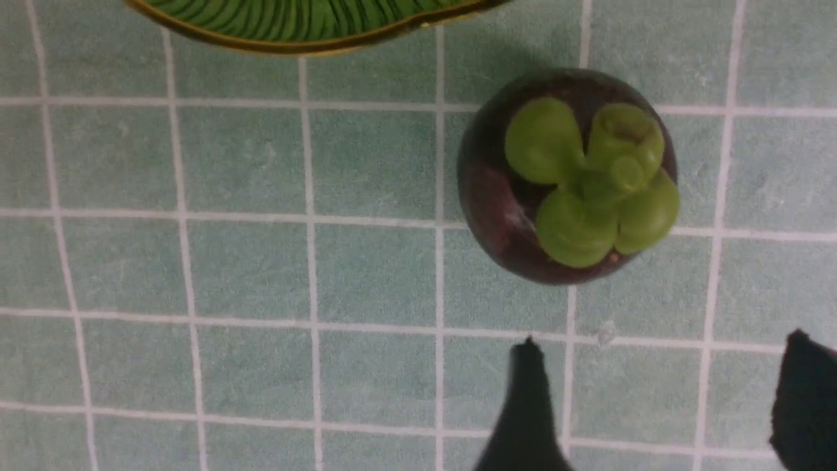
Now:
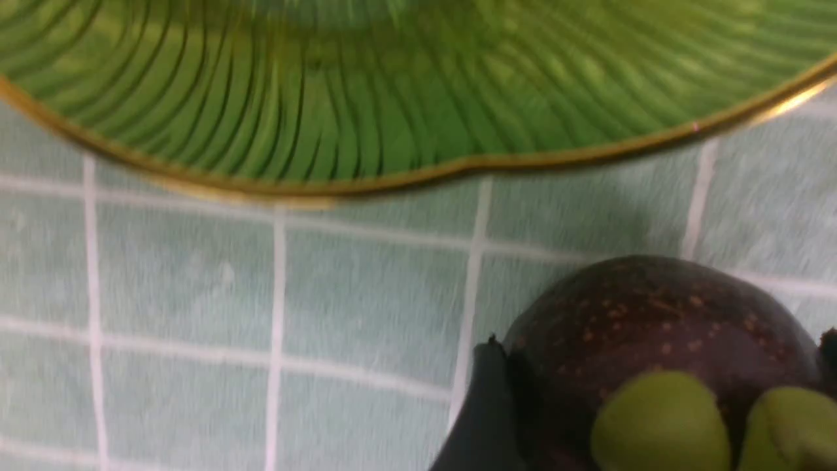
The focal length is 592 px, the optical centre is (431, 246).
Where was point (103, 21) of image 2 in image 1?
out of view
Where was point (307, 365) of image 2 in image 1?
[333, 215]
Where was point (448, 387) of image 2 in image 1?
[432, 217]
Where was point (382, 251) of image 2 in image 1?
[377, 121]
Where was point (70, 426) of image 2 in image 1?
[167, 288]
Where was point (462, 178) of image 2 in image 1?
[412, 25]
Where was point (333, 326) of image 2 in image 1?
[348, 182]
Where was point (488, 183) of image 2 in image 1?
[444, 60]
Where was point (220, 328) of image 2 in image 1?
[269, 195]
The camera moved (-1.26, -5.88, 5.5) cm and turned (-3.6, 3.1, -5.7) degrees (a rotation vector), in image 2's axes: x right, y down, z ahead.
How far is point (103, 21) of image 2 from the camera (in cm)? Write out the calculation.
In image 1: out of view, so can't triangulate
Depth ≈ 11.9 cm
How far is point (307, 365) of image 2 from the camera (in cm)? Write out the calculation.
In image 1: (333, 215)
Lens distortion: small
Without the rotation = (333, 215) rotated by (3.6, -3.1, 5.7) degrees = (305, 166)
Shift in y = 166 - 365 = -199 px
Pixels from centre = 166 - 246 = -80 px
Depth = (focal length · move down - pixels from centre · move ahead) / shift = (592 · (-5.88) - (-80) · 5.5) / (-199) = (-3480.96 - (-440)) / (-199) = -3040.96 / (-199) = 15.3 cm
